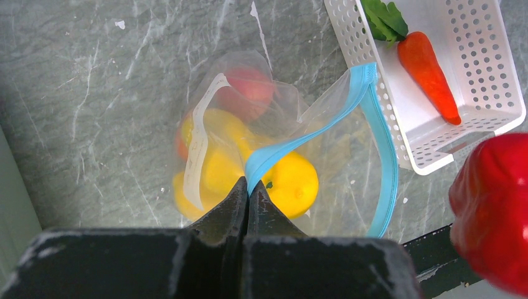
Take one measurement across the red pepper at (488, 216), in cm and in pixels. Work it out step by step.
Real span: about 5.9 cm
Edges: (488, 139), (488, 280)
Apparent span = 280 - 139 = 141 px
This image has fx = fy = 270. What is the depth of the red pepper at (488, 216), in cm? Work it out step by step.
Distance = focal length * real span / apparent span = 270 * 5.9 / 141 = 11.3 cm
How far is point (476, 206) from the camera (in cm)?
11.2
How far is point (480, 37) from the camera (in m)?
0.403
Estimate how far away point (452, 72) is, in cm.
45.6
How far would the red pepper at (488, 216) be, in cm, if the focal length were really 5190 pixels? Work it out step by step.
Distance = focal length * real span / apparent span = 5190 * 5.9 / 141 = 217.2 cm
